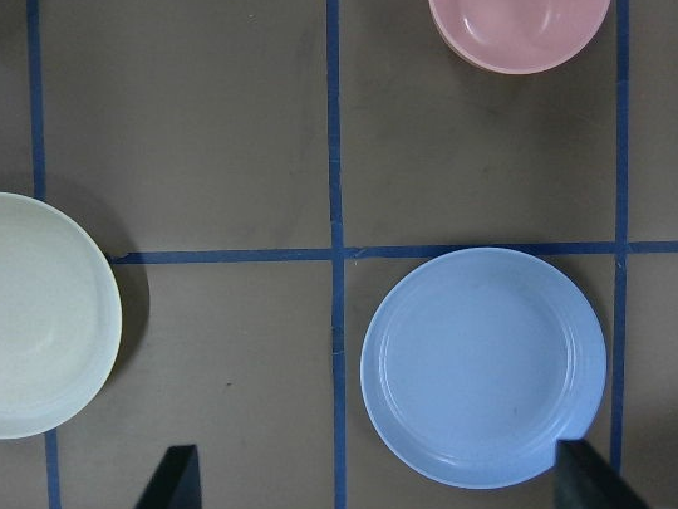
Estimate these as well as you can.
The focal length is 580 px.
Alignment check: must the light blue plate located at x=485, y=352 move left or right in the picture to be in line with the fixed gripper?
left
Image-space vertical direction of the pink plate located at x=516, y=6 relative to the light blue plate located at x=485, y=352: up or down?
up
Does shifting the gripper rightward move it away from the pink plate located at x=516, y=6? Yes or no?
no
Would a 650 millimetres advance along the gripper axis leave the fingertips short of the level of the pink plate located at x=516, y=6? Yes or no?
no
